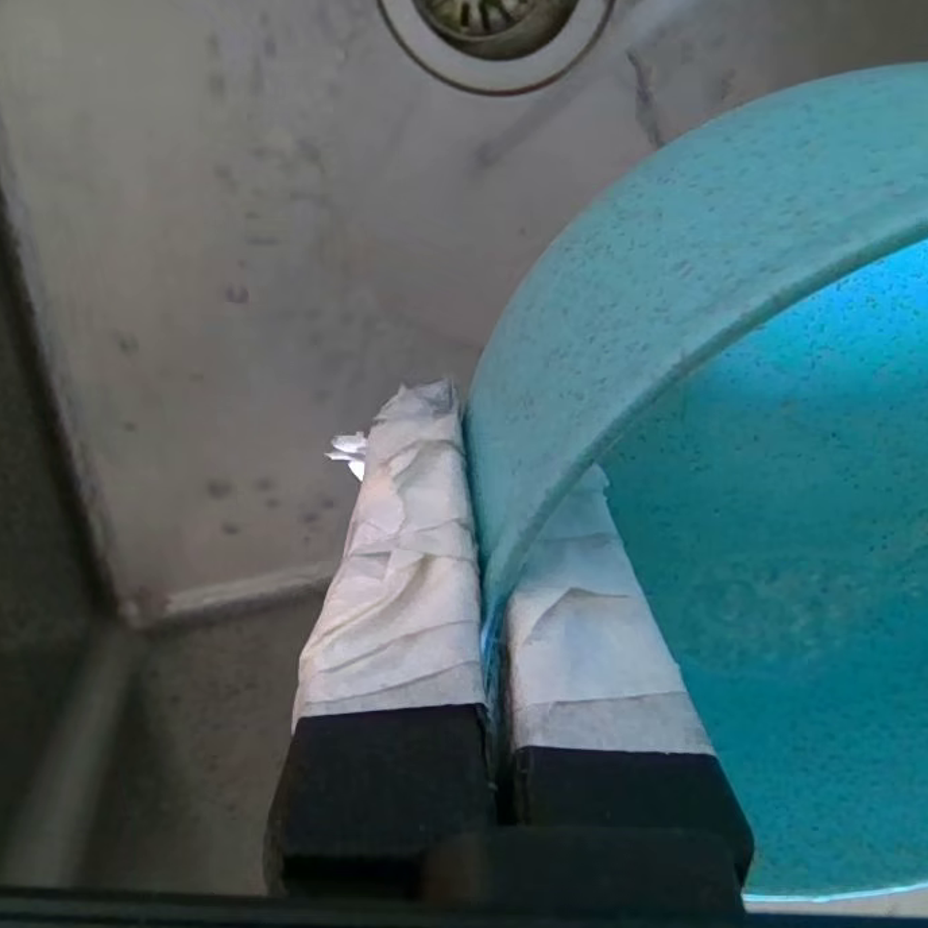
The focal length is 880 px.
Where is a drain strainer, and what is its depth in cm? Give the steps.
Pixel: (493, 15)
Edges: (389, 25), (603, 25)
Size in pixels = 603 - 389 = 214 px
Actual size: about 10.2 cm
Distance = focal length * actual size / size in pixels = 880 * 10.2 / 214 = 41.9 cm
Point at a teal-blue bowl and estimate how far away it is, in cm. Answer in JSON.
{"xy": [870, 332], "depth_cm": 16.4}
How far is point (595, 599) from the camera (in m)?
0.101
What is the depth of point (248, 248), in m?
0.408
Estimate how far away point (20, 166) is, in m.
0.389
